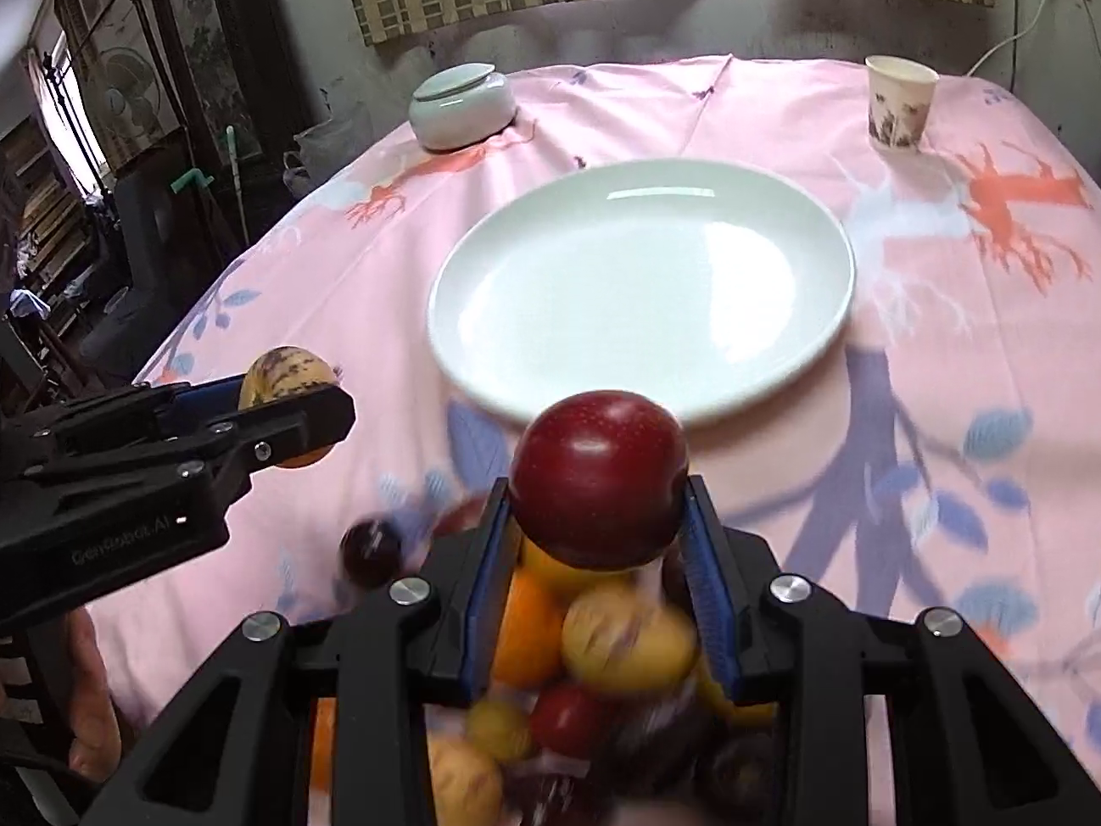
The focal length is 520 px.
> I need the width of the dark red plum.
I'd say 1.5 inches.
